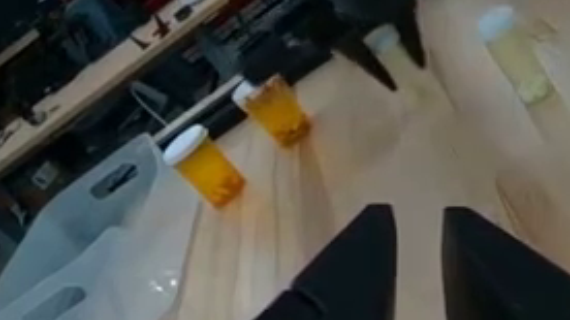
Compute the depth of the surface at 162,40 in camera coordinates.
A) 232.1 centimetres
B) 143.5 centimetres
A) 232.1 centimetres

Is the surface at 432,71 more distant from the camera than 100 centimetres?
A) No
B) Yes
A) No

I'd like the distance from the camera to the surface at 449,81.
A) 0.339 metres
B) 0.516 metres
B) 0.516 metres

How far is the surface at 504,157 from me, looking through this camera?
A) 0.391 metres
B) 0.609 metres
A) 0.391 metres

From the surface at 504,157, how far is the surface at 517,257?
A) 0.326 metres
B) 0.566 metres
A) 0.326 metres

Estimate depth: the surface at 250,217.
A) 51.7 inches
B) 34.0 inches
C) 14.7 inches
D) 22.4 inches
D) 22.4 inches

